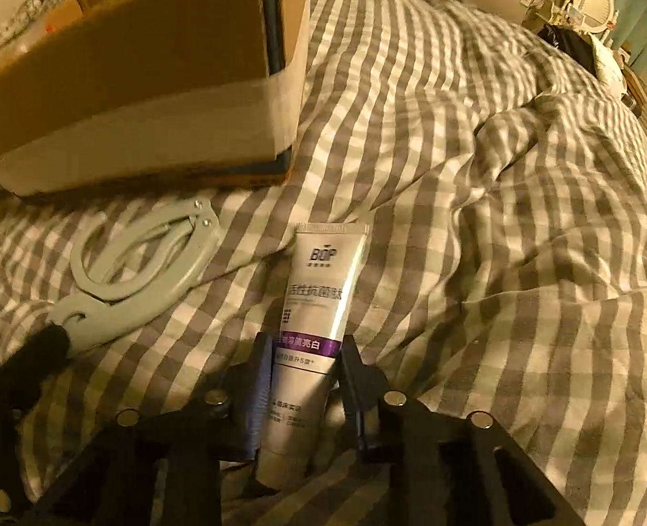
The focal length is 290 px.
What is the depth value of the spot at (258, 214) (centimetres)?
14.2 cm

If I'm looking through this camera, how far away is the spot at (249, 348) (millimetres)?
123 mm

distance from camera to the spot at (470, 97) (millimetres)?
221 mm

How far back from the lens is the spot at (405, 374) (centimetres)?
11.5 cm

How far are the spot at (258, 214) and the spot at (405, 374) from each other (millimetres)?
102 mm

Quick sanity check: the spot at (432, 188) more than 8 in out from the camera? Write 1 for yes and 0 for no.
0

